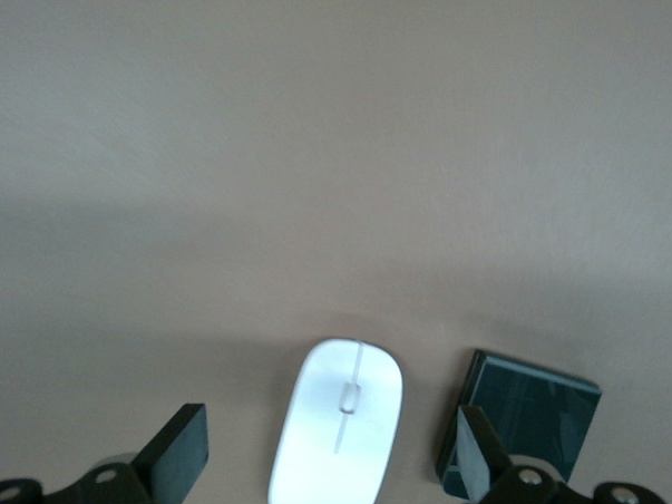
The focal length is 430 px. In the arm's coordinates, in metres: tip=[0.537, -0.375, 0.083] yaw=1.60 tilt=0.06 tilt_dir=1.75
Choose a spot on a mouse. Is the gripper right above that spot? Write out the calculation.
Mouse: at (338, 435)
Spot straight below the gripper: (333, 385)
Offset right in the image ≈ 0.001 m
Offset up in the image ≈ -0.027 m
Image right, in the arm's axes = (cos(yaw), sin(yaw)) = (cos(1.60), sin(1.60)) = (-0.029, 1.000)
Image up, in the arm's axes = (-sin(yaw), cos(yaw)) = (-1.000, -0.029)
Move = offset right × image right + offset up × image up = 0.001 × (-0.029, 1.000) + (-0.027) × (-1.000, -0.029) = (0.027, 0.002) m
Goal = tip + move = (0.537, -0.375) + (0.027, 0.002) = (0.564, -0.373) m
Length of the move = √(0.027² + 0.002²) = 0.027 m
Lined up (within 0.02 m)? 0.027 ≥ 0.02, so no
